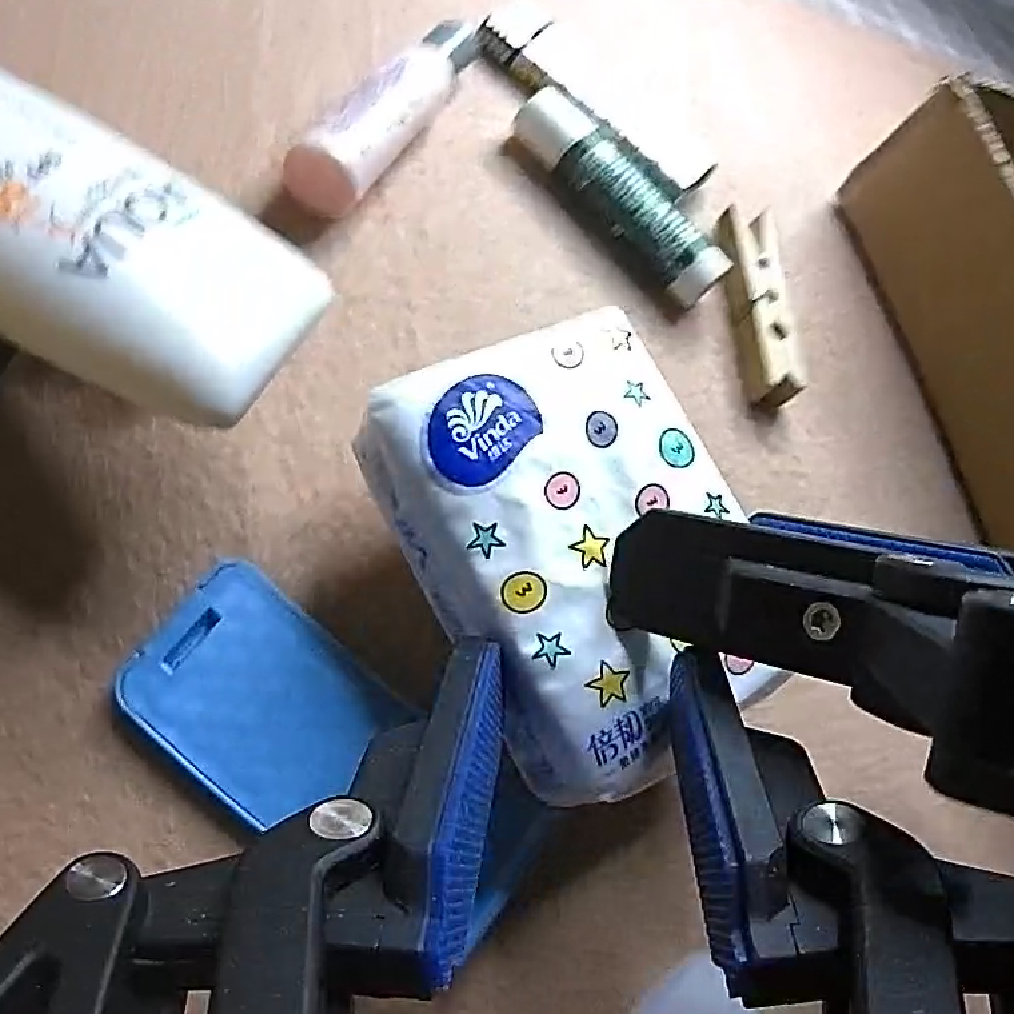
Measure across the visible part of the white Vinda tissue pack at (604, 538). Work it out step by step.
True span: about 5.3 cm
Edge pixels: (441, 625), (722, 476)
Apparent span = sqrt((722 - 441)^2 + (625 - 476)^2) = 318 px
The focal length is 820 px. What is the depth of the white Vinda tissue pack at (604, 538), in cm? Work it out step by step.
Depth = focal length * true span / apparent span = 820 * 5.3 / 318 = 13.7 cm
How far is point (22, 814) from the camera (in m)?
0.10
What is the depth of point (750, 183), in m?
0.25
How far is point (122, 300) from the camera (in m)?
0.10
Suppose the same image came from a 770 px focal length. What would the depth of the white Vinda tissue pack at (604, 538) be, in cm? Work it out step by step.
Depth = focal length * true span / apparent span = 770 * 5.3 / 318 = 12.8 cm
